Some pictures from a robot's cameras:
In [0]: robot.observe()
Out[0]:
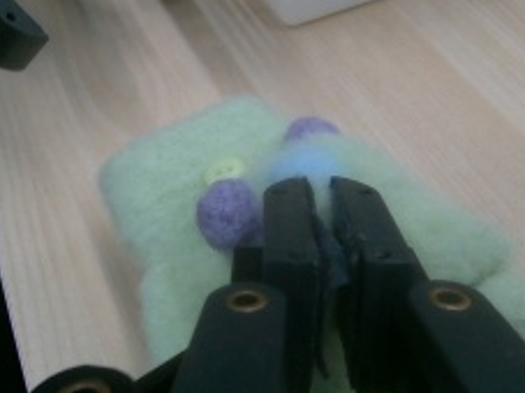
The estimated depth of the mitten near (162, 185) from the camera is 5.4 inches.
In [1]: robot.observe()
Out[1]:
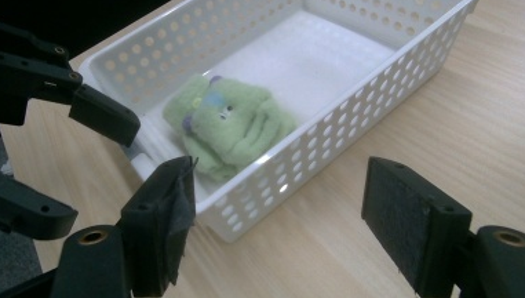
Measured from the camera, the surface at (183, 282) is 8.8 inches away.
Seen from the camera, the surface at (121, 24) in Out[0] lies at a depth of 9.0 inches.
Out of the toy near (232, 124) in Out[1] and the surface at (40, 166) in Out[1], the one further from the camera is the surface at (40, 166) in Out[1].
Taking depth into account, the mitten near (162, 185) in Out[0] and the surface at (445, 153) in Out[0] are 4.2 inches apart.
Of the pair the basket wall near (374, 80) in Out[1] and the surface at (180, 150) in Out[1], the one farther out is the surface at (180, 150) in Out[1].
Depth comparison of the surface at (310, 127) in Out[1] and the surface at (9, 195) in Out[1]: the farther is the surface at (310, 127) in Out[1].
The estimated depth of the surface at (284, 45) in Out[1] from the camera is 14.1 inches.
